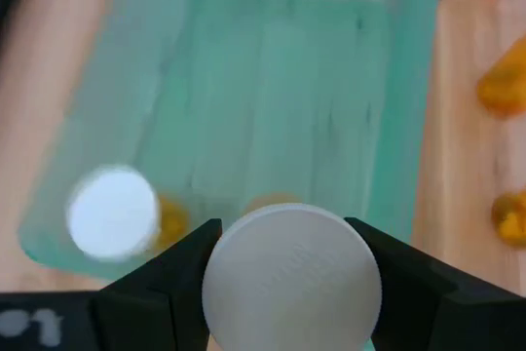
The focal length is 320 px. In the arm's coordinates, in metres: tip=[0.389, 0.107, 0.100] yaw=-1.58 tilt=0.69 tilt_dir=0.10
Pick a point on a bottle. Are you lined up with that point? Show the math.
Bottle: pixel (522, 81)
Where the gripper would land if lowered vertically: (287, 234)
Offset right in the image ≈ 0.144 m
Offset up in the image ≈ 0.099 m
Image right, in the arm's axes = (cos(yaw), sin(yaw)) = (cos(-1.58), sin(-1.58)) = (-0.009, -1.000)
Image up, in the arm's axes = (-sin(yaw), cos(yaw)) = (1.000, -0.009)
Move = offset right * image right + offset up * image up = 0.144 * (-0.009, -1.000) + 0.099 * (1.000, -0.009) = (0.098, -0.145) m
New position = tip + move = (0.389, 0.107) + (0.098, -0.145) = (0.487, -0.038) m
Length of the move = sqrt(0.098^2 + (-0.145)^2) = 0.175 m
Lined up (within 0.02 m)? 0.175 >= 0.02, so no
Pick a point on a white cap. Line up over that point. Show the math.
White cap: pixel (113, 211)
Where the gripper would land if lowered vertically: (287, 234)
Offset right in the image ≈ -0.082 m
Offset up in the image ≈ 0.018 m
Image right, in the arm's axes = (cos(yaw), sin(yaw)) = (cos(-1.58), sin(-1.58)) = (-0.009, -1.000)
Image up, in the arm's axes = (-sin(yaw), cos(yaw)) = (1.000, -0.009)
Move = offset right * image right + offset up * image up = -0.082 * (-0.009, -1.000) + 0.018 * (1.000, -0.009) = (0.019, 0.082) m
New position = tip + move = (0.389, 0.107) + (0.019, 0.082) = (0.408, 0.189) m
Length of the move = sqrt(0.019^2 + 0.082^2) = 0.084 m
Lined up to begin with (within 0.02 m)? 0.084 >= 0.02, so no
